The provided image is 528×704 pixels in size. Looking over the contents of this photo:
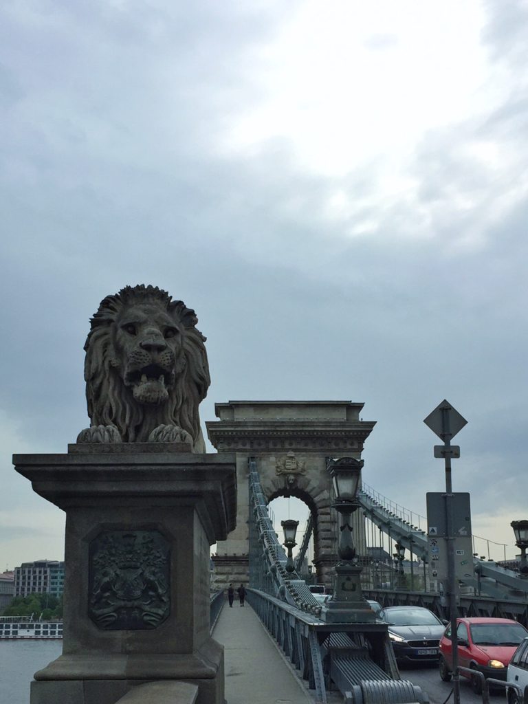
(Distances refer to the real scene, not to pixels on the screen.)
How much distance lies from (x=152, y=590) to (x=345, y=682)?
4681 mm

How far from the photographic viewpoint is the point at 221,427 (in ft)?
176

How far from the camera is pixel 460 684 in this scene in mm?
13977

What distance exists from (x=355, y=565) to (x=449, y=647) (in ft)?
12.5

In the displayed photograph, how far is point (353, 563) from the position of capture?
11234mm

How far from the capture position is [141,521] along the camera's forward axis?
4.96m

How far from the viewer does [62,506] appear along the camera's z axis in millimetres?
5008

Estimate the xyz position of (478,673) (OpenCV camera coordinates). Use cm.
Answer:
(207, 311, 836)

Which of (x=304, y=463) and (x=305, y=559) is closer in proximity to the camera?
(x=304, y=463)

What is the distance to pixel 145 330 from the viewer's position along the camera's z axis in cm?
549

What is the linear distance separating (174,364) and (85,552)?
1324 millimetres

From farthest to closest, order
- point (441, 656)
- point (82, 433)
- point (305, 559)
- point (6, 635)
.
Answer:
point (305, 559), point (6, 635), point (441, 656), point (82, 433)

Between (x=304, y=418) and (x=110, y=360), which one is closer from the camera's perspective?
(x=110, y=360)

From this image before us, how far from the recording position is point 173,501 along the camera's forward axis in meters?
4.97

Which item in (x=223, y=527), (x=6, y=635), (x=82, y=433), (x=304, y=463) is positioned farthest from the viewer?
(x=304, y=463)

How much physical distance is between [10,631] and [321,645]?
39.0 metres

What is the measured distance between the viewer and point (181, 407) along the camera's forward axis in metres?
5.62

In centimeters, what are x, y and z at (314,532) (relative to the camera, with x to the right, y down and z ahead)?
(334, 1193, 5709)

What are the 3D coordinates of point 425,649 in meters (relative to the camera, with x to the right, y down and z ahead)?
(2.97, 5.45, 15.83)

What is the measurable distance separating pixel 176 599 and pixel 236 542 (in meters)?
48.7

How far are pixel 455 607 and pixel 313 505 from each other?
47.8 metres

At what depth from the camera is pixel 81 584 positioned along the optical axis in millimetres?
4871

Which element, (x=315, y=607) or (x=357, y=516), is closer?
(x=315, y=607)
